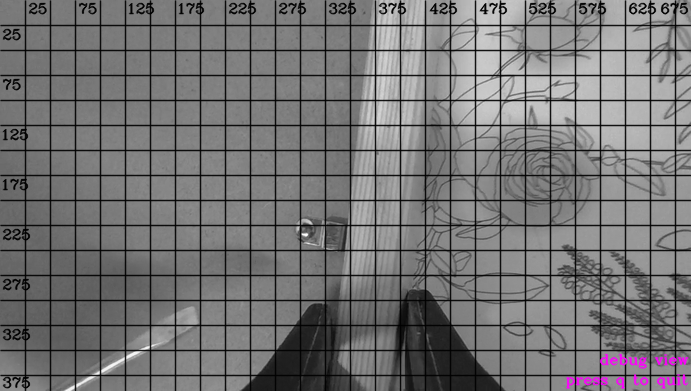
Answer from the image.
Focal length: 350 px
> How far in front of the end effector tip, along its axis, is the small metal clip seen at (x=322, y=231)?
1.3 centimetres.
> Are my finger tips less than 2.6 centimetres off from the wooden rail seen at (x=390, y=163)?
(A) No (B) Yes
A
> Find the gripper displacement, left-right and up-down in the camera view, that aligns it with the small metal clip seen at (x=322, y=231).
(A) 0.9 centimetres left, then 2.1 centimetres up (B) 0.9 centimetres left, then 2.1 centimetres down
A
